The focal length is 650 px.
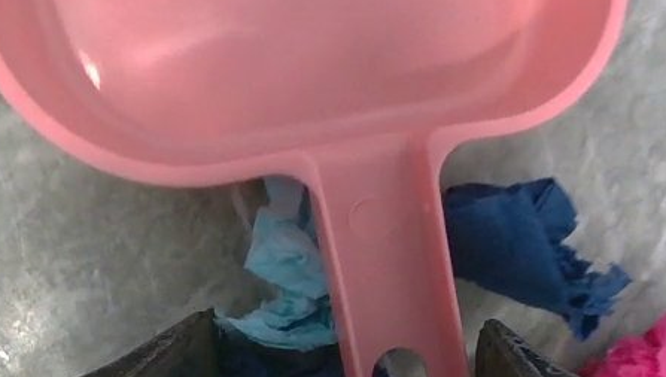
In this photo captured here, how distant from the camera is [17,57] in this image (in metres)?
0.130

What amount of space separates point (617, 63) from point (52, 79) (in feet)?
0.497

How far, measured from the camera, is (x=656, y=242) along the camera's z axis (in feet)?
0.629

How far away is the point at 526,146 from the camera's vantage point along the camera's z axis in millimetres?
181

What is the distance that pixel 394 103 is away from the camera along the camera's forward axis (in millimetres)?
170

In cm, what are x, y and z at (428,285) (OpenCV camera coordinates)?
(2.1, 2.1, 13.5)

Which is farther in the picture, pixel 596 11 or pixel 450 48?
pixel 450 48

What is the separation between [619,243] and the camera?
0.618 feet

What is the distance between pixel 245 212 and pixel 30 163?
49 millimetres

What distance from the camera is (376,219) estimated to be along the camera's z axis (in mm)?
134

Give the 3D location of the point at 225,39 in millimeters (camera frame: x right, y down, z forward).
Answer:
(-25, -35, 161)

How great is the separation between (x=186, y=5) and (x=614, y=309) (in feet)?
0.481

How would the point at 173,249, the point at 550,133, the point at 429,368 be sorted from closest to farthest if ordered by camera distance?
the point at 429,368
the point at 173,249
the point at 550,133

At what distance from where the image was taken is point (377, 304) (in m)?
0.133

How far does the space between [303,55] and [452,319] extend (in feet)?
0.248

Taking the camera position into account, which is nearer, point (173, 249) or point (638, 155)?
point (173, 249)

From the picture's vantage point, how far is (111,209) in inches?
6.07

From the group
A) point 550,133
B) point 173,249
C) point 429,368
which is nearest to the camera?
point 429,368

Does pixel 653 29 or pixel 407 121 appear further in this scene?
pixel 653 29

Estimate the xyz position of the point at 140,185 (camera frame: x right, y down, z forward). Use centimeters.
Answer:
(-4.5, 0.0, 15.6)

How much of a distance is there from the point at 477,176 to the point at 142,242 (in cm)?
9.0

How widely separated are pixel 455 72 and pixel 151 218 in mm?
87

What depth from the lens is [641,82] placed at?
0.191 m
